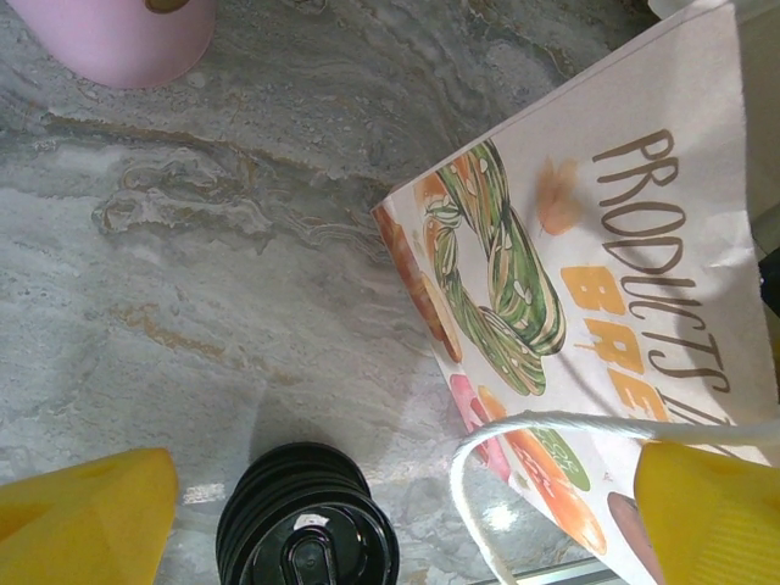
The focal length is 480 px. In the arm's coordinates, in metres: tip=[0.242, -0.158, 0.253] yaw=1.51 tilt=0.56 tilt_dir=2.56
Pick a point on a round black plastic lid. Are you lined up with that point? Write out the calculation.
Round black plastic lid: pixel (301, 523)
Where the gripper would land: (296, 355)
Error right in the image ~ -0.003 m
Error up in the image ~ -0.082 m
Image right, in the arm's axes = (cos(yaw), sin(yaw)) = (cos(1.51), sin(1.51)) = (0.061, 0.998)
Image up, in the arm's axes = (-sin(yaw), cos(yaw)) = (-0.998, 0.061)
Move = error right * image right + error up * image up = -0.003 * (0.061, 0.998) + (-0.082) * (-0.998, 0.061) = (0.082, -0.008) m
Target = tip + move = (0.242, -0.158) + (0.082, -0.008) = (0.324, -0.166) m
Distance to move = sqrt(0.082**2 + (-0.008)**2) = 0.082 m
Lined up (within 0.02 m)? 0.082 >= 0.02, so no
